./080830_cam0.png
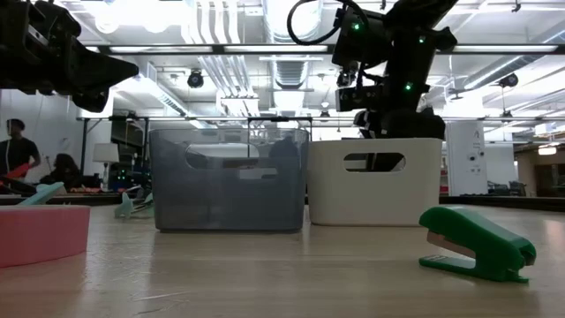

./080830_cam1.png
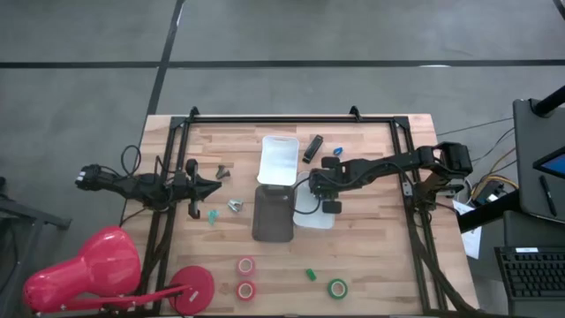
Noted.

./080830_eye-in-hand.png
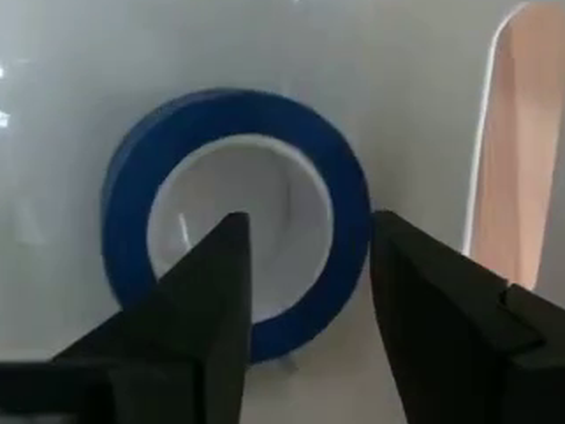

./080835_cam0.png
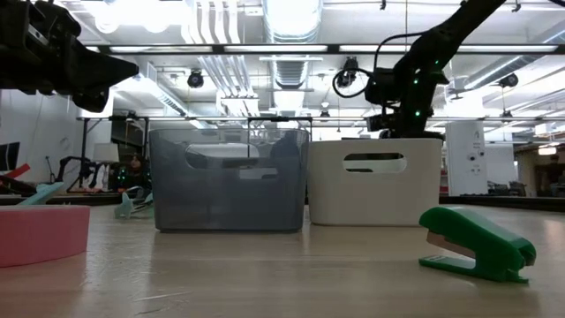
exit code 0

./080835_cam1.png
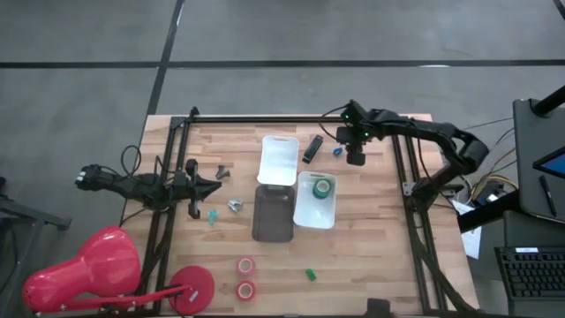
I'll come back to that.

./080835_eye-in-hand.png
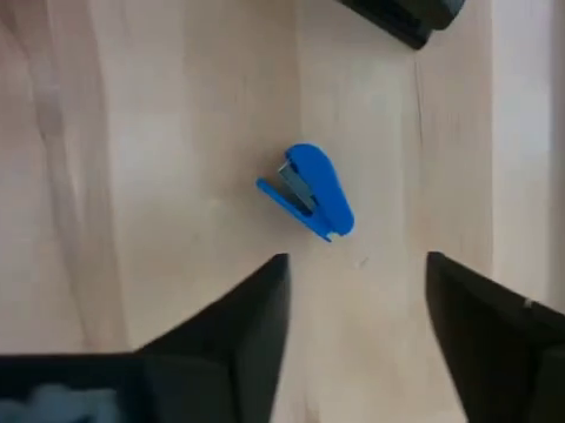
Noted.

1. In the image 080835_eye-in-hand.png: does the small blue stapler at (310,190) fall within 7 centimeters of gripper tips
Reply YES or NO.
YES
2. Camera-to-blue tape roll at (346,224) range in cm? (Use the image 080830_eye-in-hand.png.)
12.7 centimeters
